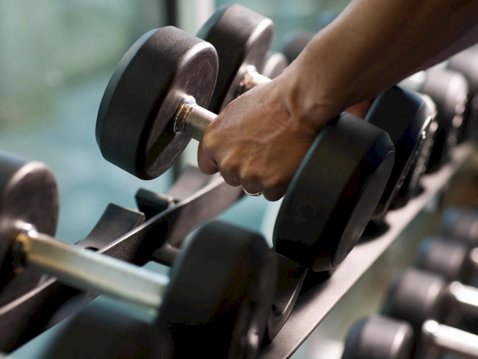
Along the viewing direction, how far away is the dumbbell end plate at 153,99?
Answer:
92.1cm or so.
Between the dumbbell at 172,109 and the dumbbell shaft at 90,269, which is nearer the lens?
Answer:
Pretty sure it's the dumbbell shaft.
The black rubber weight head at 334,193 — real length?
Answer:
It measures roughly 14.5cm.
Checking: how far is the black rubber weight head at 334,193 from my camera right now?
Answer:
Roughly 86.3cm.
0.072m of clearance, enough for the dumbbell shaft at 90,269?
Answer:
Yes
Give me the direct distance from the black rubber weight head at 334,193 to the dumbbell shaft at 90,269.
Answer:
23.1cm or so.
